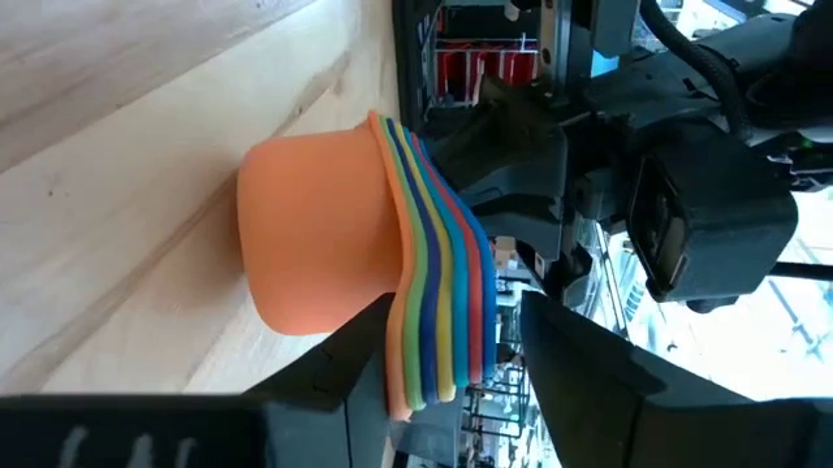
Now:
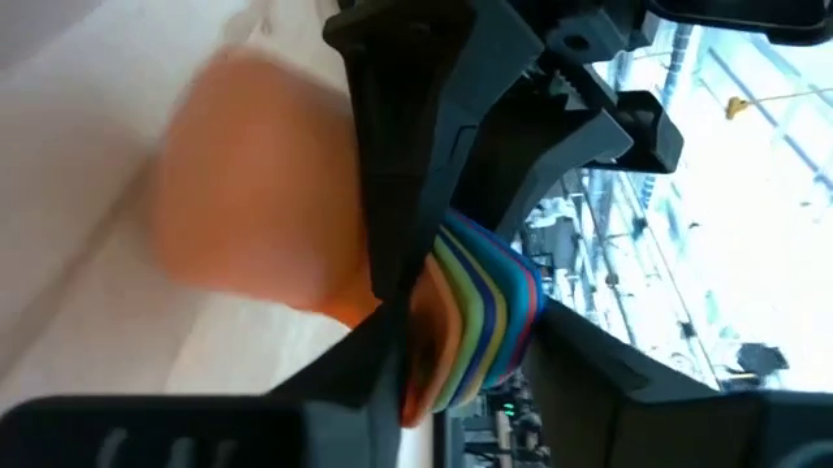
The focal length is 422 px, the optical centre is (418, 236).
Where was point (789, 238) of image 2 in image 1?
[764, 373]
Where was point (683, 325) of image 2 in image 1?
hidden
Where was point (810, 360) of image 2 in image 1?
out of view
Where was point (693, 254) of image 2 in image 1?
hidden
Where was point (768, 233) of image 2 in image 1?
[744, 364]
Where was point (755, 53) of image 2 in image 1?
hidden
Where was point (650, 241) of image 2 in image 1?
hidden
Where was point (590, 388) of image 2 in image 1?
on the gripper
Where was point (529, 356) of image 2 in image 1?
on the gripper
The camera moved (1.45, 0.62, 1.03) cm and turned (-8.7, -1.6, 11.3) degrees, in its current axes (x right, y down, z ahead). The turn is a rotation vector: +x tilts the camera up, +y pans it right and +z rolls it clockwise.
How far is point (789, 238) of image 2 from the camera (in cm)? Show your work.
Match in image 1: (764, 373)
Lens distortion: small
Without the rotation = (764, 373) rotated by (8.7, 1.6, -11.3) degrees = (789, 237)
Shift in y = 237 − 238 = -1 px, too small to triangulate
Depth by eye ≈ 314.3 cm
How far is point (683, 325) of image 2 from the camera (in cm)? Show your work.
Match in image 1: hidden, so can't triangulate
Depth by eye ≈ 371.8 cm
